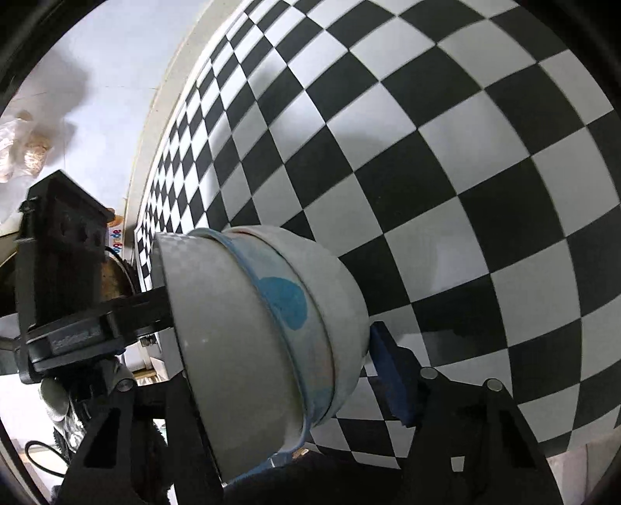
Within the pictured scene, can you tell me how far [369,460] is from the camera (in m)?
0.145

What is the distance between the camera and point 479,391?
0.198 ft

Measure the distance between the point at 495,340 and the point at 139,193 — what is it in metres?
0.749

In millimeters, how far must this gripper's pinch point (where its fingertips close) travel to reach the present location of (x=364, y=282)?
39

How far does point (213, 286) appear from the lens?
73 millimetres

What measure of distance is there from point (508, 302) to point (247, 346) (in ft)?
0.353

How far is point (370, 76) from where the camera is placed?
9.7 cm

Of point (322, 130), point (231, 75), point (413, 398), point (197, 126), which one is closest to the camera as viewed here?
point (413, 398)

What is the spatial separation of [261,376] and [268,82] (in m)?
0.195

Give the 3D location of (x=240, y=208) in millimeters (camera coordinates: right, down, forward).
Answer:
(-57, -47, 190)

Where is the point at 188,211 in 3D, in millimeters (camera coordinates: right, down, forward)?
(-149, -66, 266)

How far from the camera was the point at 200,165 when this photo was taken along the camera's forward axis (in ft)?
0.758

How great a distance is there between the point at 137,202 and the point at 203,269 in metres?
0.694

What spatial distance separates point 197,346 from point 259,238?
5.6 cm

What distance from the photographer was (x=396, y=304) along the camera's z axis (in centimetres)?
11.6

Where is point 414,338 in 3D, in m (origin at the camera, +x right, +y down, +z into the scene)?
(0.055, 0.039, 0.112)

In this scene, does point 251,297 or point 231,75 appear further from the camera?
point 231,75

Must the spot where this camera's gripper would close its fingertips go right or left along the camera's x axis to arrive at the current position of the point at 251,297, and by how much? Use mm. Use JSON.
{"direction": "left", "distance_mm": 20}

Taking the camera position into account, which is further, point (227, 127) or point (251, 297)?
point (227, 127)

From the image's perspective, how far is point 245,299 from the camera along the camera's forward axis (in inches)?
2.99

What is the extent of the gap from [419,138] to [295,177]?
8.1 cm

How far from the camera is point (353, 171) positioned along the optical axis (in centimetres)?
11.9

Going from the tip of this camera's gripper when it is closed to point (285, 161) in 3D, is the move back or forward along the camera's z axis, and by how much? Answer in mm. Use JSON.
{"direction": "forward", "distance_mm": 20}

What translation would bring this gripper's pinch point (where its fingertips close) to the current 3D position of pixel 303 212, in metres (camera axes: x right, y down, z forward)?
(-0.004, -0.069, 0.017)

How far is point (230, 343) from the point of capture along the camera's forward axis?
6.6 cm

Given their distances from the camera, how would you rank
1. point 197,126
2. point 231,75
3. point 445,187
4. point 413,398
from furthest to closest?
point 197,126 → point 231,75 → point 445,187 → point 413,398
